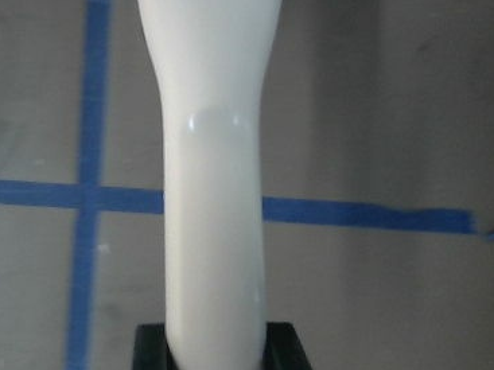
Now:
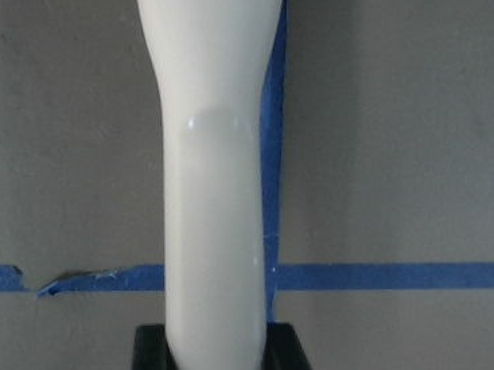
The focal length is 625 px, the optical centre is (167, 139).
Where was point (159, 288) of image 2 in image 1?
out of view
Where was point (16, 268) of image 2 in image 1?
[472, 213]
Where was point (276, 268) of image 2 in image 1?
out of view
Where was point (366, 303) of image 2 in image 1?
out of view
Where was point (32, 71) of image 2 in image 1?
out of view
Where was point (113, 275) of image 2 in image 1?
out of view
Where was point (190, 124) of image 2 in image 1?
moved
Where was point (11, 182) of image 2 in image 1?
[481, 136]
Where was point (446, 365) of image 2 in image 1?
out of view
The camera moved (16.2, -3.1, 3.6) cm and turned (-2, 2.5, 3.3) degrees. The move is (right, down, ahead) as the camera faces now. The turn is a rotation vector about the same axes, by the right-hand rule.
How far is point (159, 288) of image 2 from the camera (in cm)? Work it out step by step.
Same point in image 1: out of view, so can't triangulate
Estimated depth ≈ 21.9 cm
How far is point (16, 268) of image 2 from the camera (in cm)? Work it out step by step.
Same point in image 1: (472, 213)
Lens distortion: small
Corrected for the turn = (472, 213) rotated by (2, -2.5, -3.3) degrees = (441, 173)
Parallax in x = 441 − 16 = 425 px
Pixels from centre = 441 − 167 = 274 px
Depth = (focal length × move right − pixels from centre × move ahead) / parallax = (625 × 16.2 − 274 × 3.6) / 425 = (10125 − 986.4) / 425 = 9138.6 / 425 = 21.5 cm
